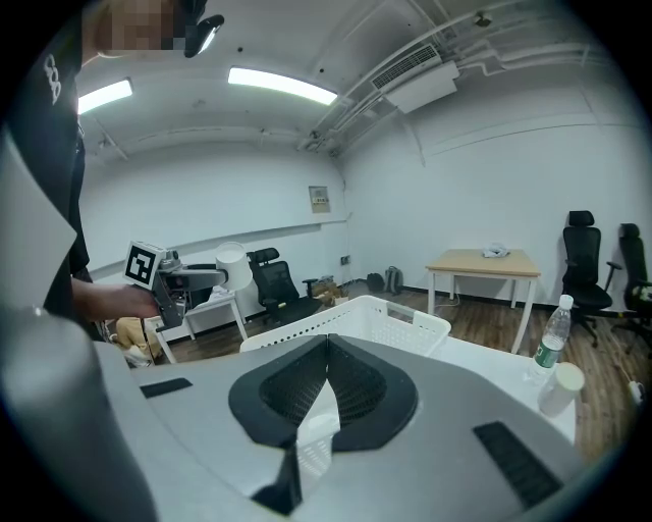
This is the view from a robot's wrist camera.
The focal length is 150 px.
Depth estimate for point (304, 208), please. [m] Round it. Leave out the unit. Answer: 2.80
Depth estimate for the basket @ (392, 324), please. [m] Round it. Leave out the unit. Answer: 0.36
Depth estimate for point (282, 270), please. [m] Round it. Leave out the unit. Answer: 2.04
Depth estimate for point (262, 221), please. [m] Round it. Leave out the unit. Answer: 2.42
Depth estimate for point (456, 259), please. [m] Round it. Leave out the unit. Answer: 1.34
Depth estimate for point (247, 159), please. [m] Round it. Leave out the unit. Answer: 2.19
